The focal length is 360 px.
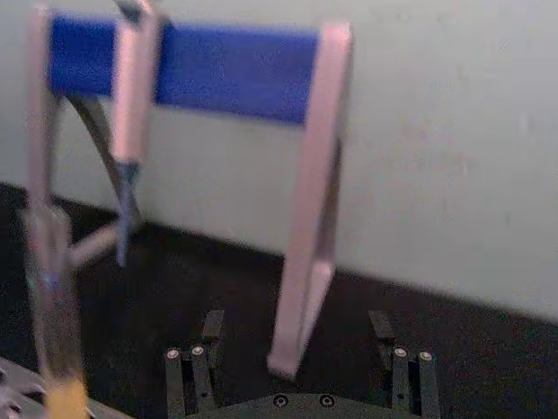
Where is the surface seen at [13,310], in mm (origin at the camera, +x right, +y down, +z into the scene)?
(-266, 102, 352)

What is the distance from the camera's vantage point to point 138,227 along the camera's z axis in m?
0.505

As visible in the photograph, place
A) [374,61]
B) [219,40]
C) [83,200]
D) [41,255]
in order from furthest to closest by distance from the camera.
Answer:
[83,200], [374,61], [219,40], [41,255]

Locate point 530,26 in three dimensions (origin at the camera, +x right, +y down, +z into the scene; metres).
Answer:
(0.211, -0.153, 0.293)

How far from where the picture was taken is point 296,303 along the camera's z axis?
11.31 inches

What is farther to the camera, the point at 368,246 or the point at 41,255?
the point at 368,246

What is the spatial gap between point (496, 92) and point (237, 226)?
0.329m

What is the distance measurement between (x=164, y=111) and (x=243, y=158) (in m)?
0.119

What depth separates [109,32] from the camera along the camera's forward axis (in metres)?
0.304

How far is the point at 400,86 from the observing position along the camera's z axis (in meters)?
0.345

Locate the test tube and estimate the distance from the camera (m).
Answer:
(53,354), 0.165 m

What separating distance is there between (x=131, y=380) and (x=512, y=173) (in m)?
0.398

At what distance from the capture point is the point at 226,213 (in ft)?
1.573

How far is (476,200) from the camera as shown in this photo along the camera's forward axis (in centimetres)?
36.4

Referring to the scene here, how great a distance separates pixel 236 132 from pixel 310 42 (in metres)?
0.193

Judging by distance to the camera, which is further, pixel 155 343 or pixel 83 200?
pixel 83 200

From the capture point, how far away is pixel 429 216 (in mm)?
387

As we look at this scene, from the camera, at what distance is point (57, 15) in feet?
1.060
